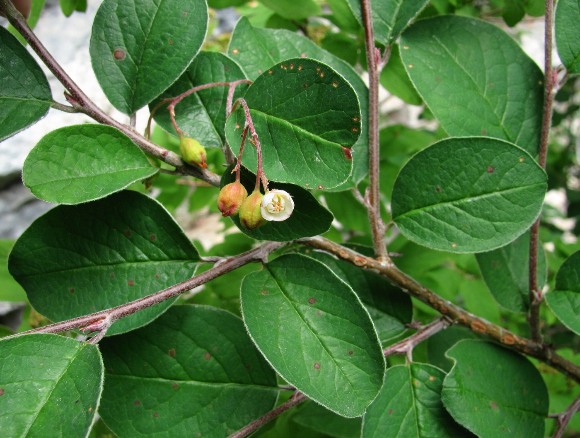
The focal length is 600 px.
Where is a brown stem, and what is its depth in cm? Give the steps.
Position in the image: (160, 295)
Edges: (17, 334), (283, 244)
Span in pixels = sqrt((283 - 17)**2 + (334 - 244)**2) = 281 px
Real span ~ 5.6 cm
Depth = focal length * real span / span in pixels = 600 * 5.6 / 281 = 12.0 cm
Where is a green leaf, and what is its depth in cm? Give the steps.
Position in the image: (102, 258)
Edges: (10, 270), (192, 246)
Span in pixels = sqrt((192 - 10)**2 + (270 - 246)**2) = 184 px
Real span ~ 4.0 cm
Depth = focal length * real span / span in pixels = 600 * 4.0 / 184 = 13.0 cm
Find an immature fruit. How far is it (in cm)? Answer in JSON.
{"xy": [252, 211], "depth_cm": 11.6}
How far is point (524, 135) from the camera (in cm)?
14.8
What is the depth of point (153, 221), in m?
0.13
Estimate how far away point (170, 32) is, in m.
0.14
